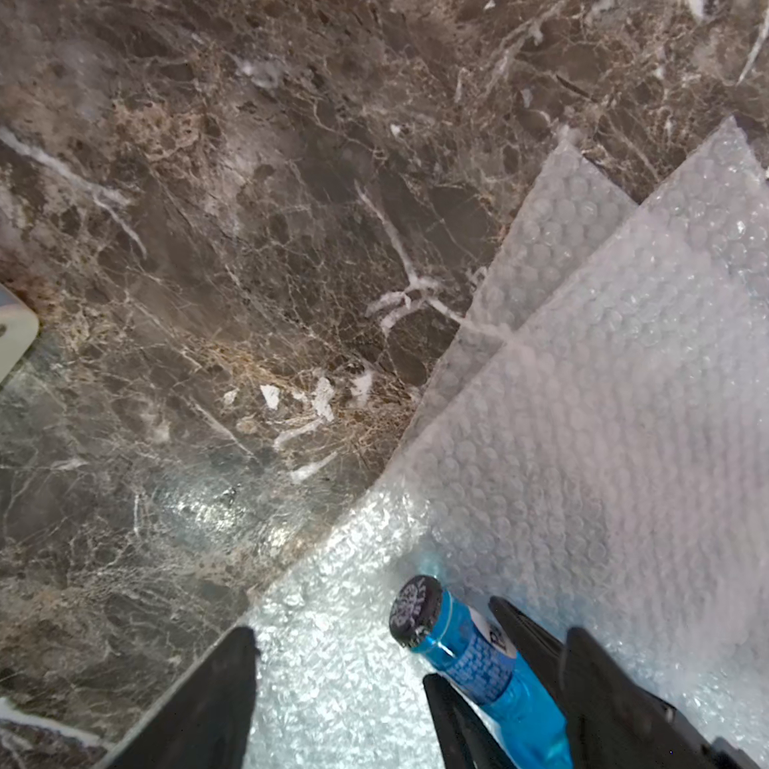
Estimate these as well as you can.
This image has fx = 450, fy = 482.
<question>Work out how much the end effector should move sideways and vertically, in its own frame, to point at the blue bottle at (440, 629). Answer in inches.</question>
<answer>Right 0.5 inches and down 2.6 inches.</answer>
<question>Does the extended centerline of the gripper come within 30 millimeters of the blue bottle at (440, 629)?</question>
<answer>No.</answer>
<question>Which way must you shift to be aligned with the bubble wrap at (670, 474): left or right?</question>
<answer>Right.</answer>
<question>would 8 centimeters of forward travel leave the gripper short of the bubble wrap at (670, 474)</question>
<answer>Yes.</answer>
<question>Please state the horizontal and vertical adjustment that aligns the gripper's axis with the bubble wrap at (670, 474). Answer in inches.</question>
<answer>Right 5.4 inches and down 1.9 inches.</answer>
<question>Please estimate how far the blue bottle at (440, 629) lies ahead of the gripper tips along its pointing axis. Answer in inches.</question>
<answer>2.2 inches.</answer>
